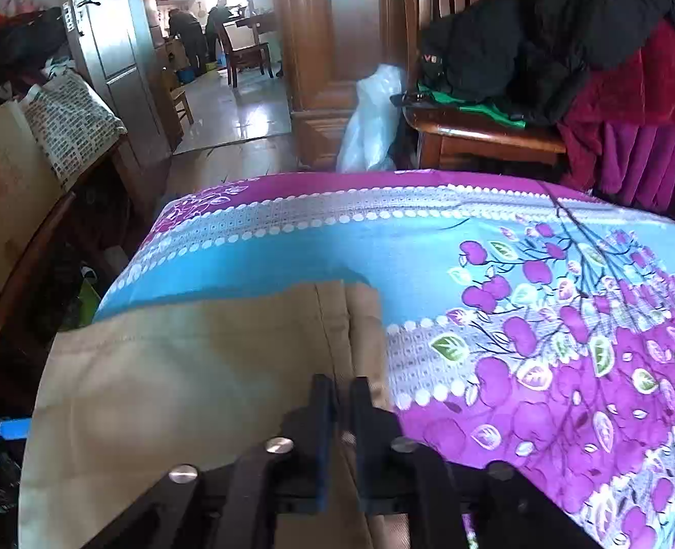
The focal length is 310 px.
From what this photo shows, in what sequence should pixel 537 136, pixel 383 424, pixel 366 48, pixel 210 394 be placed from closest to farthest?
1. pixel 383 424
2. pixel 210 394
3. pixel 537 136
4. pixel 366 48

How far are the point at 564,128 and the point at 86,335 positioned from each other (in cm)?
75.5

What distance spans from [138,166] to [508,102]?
1602 mm

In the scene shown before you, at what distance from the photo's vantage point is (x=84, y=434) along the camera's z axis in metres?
0.107

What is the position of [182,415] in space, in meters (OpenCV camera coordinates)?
(-0.069, 0.061, 0.116)

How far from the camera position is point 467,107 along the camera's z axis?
56.2cm

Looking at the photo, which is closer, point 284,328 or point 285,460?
point 285,460

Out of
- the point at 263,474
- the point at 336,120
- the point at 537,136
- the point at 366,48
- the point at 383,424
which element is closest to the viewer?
the point at 263,474

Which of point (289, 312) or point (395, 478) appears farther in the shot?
point (289, 312)

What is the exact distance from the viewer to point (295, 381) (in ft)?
0.404

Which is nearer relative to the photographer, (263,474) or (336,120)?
(263,474)

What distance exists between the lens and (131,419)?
114 mm

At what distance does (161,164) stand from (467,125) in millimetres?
1770

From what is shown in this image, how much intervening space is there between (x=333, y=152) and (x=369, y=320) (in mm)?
1039

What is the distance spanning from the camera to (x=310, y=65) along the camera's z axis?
830mm

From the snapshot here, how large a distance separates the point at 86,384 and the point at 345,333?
146 mm

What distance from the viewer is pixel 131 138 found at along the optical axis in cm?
122.5

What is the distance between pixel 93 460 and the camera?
99mm

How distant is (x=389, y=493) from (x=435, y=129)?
58.6 cm

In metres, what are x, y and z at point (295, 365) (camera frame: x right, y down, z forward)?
(-0.018, 0.038, 0.127)

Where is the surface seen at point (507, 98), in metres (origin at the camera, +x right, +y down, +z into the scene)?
(0.363, -0.392, 0.529)

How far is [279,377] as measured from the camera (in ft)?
0.409

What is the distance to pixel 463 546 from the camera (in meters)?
0.036
